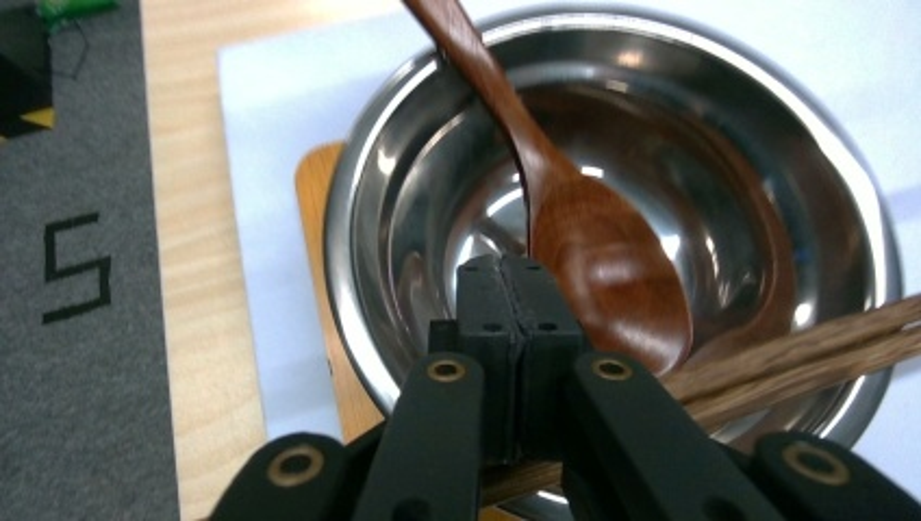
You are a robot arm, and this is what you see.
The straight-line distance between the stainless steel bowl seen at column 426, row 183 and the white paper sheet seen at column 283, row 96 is 3.5in.
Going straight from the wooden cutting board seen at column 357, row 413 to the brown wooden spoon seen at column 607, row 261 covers 3.4in.
